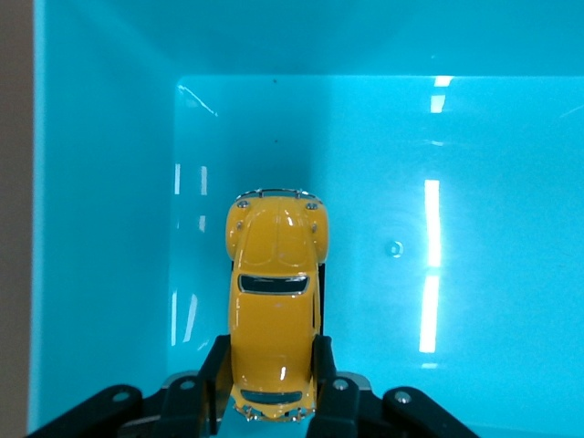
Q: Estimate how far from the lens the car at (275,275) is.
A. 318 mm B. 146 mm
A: B
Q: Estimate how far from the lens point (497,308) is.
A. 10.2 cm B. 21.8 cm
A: B
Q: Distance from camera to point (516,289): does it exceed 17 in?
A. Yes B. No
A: B
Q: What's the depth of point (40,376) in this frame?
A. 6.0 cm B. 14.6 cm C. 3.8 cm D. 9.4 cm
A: B
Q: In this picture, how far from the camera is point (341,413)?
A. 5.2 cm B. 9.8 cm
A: B
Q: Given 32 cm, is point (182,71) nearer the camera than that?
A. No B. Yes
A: B
